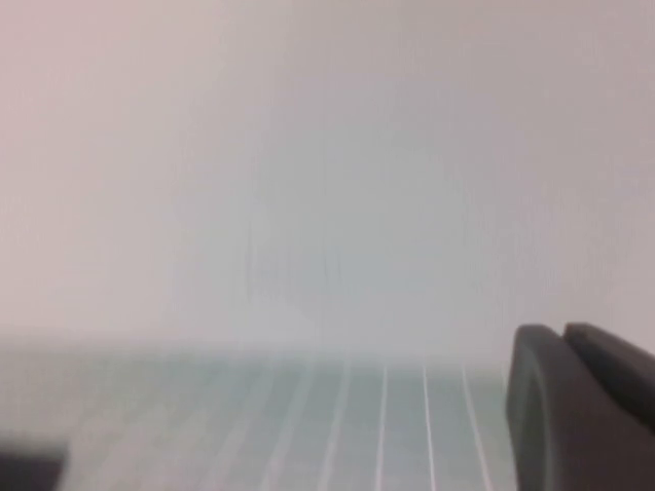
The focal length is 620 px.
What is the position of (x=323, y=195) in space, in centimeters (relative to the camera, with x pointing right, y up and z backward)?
(-0.4, 5.2, -65.5)

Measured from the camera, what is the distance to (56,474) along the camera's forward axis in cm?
51.5

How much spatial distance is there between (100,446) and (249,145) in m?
0.325

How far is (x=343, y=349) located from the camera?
688mm

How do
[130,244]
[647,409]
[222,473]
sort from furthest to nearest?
1. [130,244]
2. [222,473]
3. [647,409]

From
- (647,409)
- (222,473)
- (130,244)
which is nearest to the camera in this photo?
(647,409)

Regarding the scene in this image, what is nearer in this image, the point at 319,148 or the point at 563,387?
the point at 563,387

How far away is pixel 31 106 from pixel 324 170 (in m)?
0.334

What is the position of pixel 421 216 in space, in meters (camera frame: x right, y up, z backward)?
(0.097, 0.030, -0.645)

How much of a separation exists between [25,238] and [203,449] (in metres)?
0.356

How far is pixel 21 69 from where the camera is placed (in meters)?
0.687

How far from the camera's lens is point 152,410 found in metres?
0.616

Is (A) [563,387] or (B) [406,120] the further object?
(B) [406,120]

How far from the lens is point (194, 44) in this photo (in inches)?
25.35

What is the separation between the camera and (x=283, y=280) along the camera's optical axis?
68.4 cm

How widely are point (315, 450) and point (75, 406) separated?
0.826 ft

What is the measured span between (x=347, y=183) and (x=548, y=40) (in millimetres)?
230

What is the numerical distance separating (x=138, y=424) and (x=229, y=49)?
380mm

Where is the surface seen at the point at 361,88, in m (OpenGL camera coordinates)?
(0.034, 0.155, -0.623)

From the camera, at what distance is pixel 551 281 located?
2.106 ft

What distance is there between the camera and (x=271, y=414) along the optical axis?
24.03 inches

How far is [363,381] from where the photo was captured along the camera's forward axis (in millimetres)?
677
